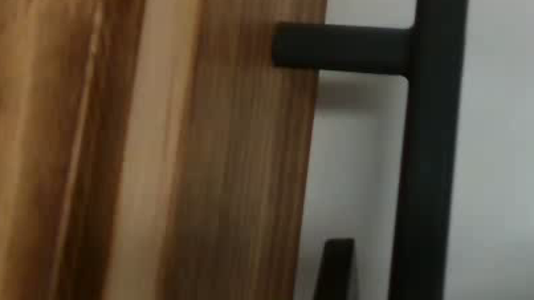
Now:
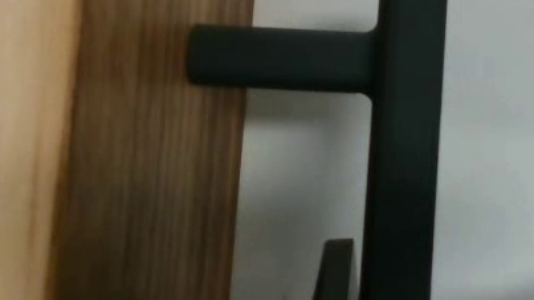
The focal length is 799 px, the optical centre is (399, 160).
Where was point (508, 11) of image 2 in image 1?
out of view
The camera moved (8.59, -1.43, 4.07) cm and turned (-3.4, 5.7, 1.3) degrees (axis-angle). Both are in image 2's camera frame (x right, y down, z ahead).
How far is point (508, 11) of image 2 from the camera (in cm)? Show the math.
Match in image 1: out of view, so can't triangulate
Estimated depth: about 23.7 cm
